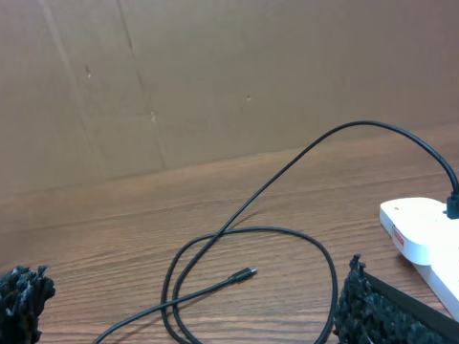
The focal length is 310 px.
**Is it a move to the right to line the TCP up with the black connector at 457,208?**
Yes

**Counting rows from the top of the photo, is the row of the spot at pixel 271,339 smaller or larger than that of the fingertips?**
Larger

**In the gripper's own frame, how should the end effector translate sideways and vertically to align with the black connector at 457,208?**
Right: 22.2 cm, then down: 6.6 cm

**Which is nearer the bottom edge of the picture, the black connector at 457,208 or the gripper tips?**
The gripper tips

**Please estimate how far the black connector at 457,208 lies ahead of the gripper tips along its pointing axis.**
15.3 cm

